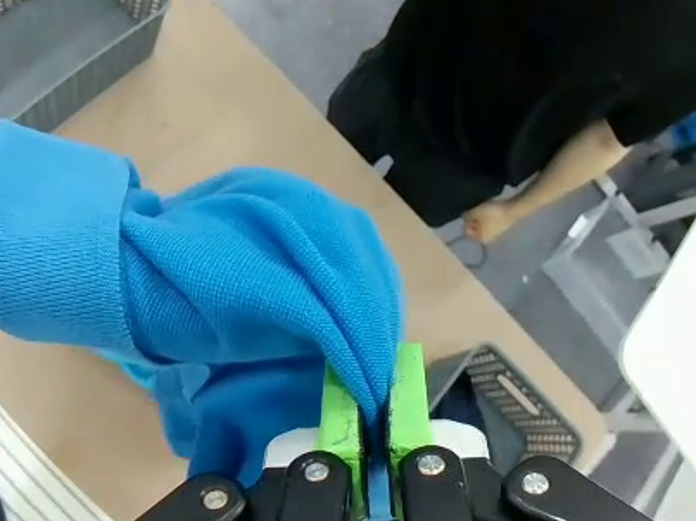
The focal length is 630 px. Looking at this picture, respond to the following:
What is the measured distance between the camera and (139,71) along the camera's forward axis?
0.82 metres

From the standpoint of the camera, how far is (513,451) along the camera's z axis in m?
0.89

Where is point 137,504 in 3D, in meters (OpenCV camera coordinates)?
(-0.262, 0.299, 0.707)

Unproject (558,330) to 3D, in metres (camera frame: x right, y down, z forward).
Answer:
(0.713, 0.240, 2.049)

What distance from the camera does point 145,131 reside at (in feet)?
2.66

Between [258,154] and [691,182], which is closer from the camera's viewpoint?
[258,154]

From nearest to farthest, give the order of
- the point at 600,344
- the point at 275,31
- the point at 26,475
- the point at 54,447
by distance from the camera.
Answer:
the point at 54,447
the point at 26,475
the point at 275,31
the point at 600,344

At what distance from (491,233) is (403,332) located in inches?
12.68

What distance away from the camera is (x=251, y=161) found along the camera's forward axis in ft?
2.80

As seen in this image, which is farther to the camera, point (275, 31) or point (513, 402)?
point (275, 31)

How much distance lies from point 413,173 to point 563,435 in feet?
1.63

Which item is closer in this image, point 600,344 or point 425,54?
point 425,54

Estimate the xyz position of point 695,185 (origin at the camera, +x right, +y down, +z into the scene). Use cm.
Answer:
(125.1, -27.2, 202.7)

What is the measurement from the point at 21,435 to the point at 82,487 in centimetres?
18.9

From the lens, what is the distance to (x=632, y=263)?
2155 mm

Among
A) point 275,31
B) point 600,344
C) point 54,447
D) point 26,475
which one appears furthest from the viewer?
point 600,344

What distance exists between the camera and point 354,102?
106.6cm

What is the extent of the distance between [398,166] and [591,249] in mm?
1330

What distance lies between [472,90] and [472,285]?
287 mm

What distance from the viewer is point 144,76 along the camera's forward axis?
2.702 feet

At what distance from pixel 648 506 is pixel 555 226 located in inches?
42.82

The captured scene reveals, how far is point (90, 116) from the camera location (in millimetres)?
787

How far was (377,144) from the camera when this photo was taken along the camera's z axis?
1.07m
